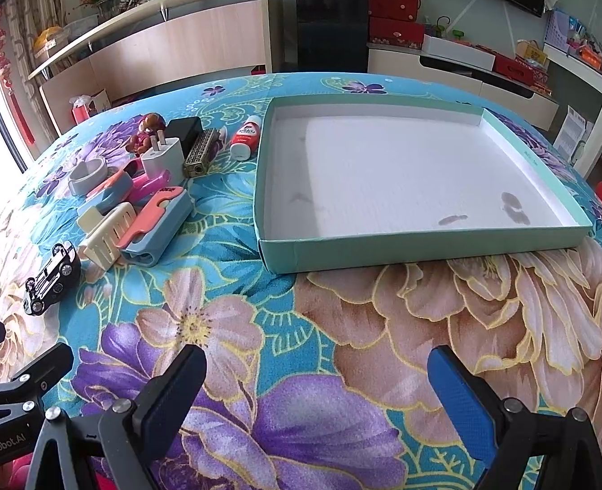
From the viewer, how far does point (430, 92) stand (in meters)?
0.374

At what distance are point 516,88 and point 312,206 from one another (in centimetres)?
175.2

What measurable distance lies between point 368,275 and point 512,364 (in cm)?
10.9

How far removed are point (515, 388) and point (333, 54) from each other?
1389 millimetres

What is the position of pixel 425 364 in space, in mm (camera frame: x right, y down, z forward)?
(67, 63, 127)

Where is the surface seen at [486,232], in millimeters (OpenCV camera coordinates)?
(117, -11, 146)

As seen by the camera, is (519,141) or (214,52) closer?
(519,141)

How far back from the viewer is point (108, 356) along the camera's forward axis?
13.6 centimetres

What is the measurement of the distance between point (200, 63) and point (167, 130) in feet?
4.516

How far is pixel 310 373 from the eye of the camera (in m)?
0.130

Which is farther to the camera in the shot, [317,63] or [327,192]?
[317,63]

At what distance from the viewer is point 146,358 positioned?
0.137 meters

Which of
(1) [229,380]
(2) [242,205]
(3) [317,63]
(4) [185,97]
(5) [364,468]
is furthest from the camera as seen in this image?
(3) [317,63]

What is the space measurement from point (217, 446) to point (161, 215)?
16.0cm

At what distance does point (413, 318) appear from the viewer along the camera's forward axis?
145 millimetres

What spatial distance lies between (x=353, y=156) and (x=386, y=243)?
0.424 ft

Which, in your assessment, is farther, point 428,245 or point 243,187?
point 243,187

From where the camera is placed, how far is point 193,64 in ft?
4.046

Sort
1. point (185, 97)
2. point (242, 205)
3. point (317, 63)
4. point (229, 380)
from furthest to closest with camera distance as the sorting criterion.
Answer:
point (317, 63) → point (185, 97) → point (242, 205) → point (229, 380)

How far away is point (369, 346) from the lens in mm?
137

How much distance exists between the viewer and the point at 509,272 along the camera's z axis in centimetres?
15.7

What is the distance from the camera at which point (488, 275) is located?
0.157 meters

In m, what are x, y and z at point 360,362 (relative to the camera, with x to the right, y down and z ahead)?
(0.031, 0.061, 0.131)
